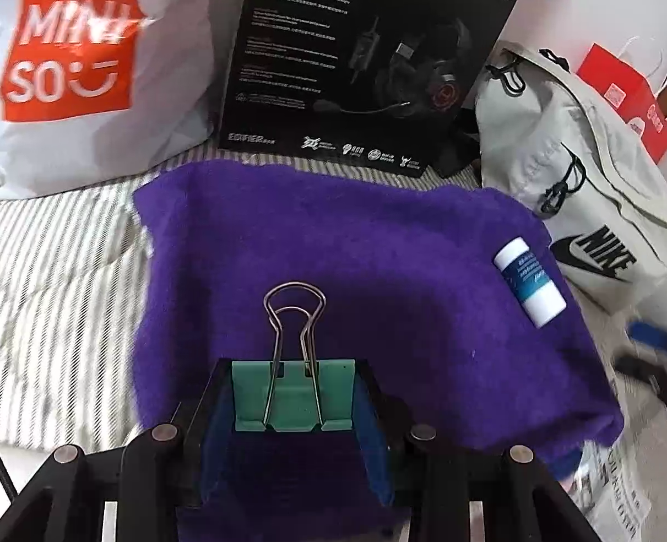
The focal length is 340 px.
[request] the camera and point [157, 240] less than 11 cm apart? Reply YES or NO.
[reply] NO
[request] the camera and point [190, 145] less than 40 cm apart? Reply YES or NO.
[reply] YES
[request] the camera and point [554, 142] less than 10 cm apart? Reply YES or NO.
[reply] NO
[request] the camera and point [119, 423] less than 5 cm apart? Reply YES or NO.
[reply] NO
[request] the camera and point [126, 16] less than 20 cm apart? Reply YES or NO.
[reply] YES
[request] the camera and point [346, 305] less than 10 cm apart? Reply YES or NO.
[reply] NO
